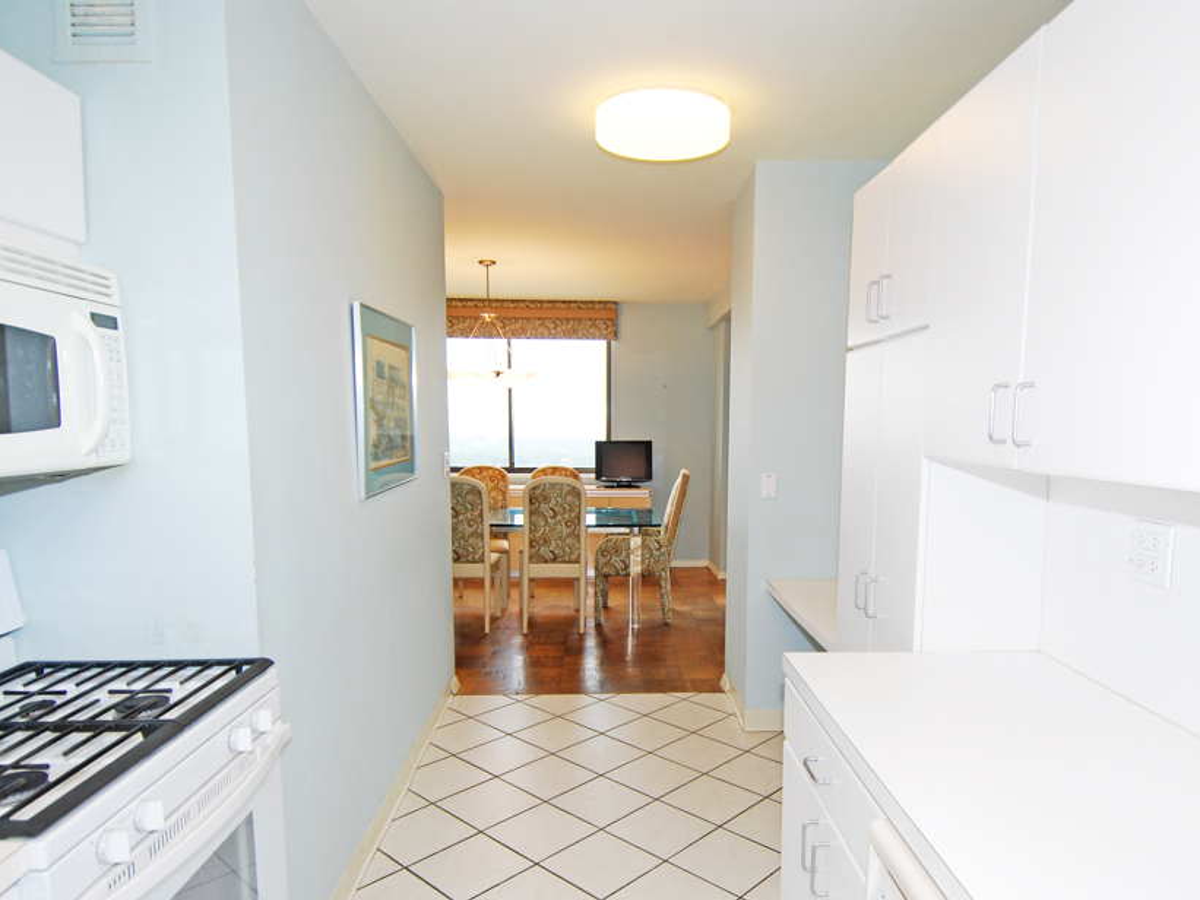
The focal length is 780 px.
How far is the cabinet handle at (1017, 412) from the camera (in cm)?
139.2
